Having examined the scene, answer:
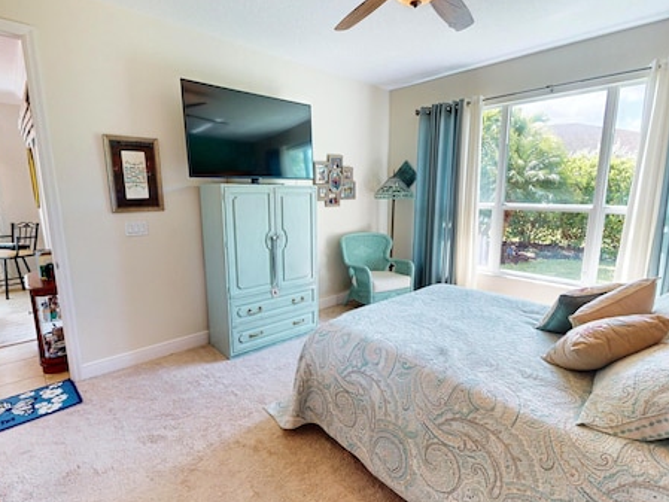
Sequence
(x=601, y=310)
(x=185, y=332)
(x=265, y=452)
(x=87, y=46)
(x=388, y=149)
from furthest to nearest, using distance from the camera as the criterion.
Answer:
(x=388, y=149) → (x=185, y=332) → (x=87, y=46) → (x=265, y=452) → (x=601, y=310)

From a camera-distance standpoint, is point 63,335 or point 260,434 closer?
point 260,434

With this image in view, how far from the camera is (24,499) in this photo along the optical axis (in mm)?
1556

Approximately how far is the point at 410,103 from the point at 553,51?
1471 millimetres

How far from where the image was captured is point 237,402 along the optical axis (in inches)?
88.4

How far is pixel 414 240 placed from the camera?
161 inches

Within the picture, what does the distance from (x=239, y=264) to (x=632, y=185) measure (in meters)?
3.19

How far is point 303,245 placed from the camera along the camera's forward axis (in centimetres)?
311

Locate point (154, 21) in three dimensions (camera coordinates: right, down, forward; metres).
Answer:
(-1.30, -1.65, 2.54)

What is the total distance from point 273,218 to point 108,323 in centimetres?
145

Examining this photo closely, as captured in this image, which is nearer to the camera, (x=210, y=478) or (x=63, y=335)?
(x=210, y=478)

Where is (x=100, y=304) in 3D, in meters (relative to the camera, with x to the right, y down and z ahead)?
(-1.69, 0.39, 2.55)

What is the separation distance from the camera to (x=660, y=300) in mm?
1659

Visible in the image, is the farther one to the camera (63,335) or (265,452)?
(63,335)

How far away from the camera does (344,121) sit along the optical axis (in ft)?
12.7

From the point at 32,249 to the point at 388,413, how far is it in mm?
5601

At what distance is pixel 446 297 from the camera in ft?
7.66

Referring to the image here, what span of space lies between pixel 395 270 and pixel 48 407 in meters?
3.21

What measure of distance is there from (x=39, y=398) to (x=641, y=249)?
444 cm

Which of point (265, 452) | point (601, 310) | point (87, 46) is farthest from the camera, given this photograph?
point (87, 46)

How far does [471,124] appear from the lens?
11.5ft

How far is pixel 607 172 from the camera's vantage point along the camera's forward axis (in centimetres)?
292

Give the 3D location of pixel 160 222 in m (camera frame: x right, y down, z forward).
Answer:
(-1.36, -0.22, 2.75)
